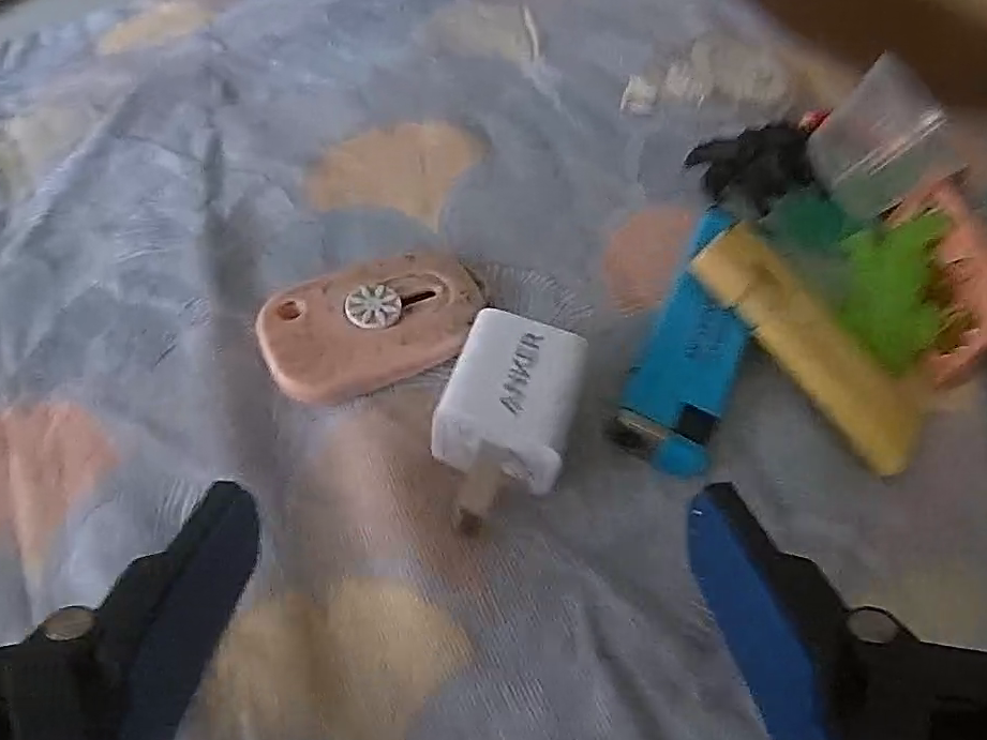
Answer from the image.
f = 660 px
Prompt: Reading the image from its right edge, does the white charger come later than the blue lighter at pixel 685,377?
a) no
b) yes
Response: b

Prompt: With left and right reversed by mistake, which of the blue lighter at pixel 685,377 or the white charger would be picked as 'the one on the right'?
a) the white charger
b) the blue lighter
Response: a

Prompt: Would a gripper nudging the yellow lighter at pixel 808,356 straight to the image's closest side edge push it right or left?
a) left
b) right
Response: b

